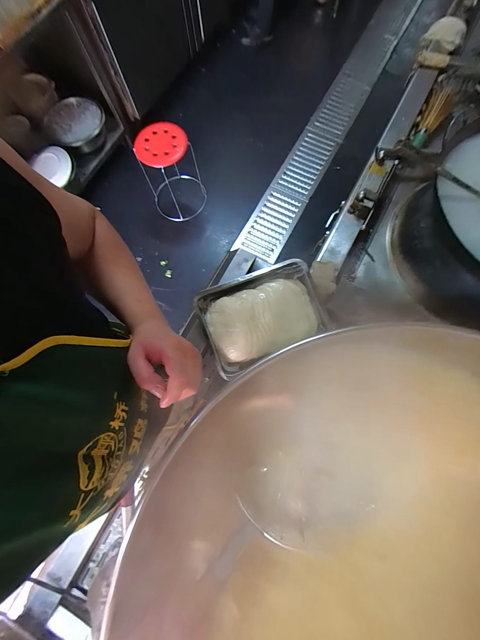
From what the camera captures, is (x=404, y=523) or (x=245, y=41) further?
(x=245, y=41)

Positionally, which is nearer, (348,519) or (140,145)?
(348,519)

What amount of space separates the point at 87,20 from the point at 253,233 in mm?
1294

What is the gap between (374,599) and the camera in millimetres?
474

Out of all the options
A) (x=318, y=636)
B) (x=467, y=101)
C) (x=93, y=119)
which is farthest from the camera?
(x=93, y=119)

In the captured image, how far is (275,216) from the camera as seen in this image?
177.2cm

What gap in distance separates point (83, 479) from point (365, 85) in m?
2.887

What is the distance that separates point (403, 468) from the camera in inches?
19.99

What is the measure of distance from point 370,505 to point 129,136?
7.667ft

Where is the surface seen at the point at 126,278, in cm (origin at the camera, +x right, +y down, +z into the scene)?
(-19.0, -7.0, 42.1)

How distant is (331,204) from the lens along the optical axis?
1701mm

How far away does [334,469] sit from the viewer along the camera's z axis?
521mm

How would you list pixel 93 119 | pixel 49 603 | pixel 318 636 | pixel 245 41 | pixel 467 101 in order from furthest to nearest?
pixel 245 41 → pixel 93 119 → pixel 467 101 → pixel 49 603 → pixel 318 636

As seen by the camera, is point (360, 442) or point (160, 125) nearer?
point (360, 442)

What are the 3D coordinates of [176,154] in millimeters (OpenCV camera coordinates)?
(-335, -871, 1327)

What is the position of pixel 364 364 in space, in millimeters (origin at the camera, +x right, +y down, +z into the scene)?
(276, 98, 558)

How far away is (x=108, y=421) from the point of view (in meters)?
0.307

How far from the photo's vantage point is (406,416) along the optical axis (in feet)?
1.736

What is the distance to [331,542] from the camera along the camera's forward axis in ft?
1.575

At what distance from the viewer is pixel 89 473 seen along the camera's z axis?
28.7 cm

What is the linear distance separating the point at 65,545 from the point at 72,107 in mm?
2134

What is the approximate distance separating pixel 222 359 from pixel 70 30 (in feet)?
6.112

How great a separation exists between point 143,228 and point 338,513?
1.780m
